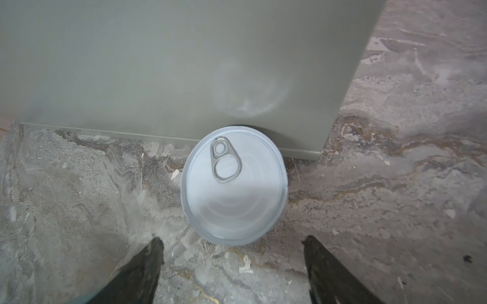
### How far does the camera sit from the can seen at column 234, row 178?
11.7 cm

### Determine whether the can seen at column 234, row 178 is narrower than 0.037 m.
nope

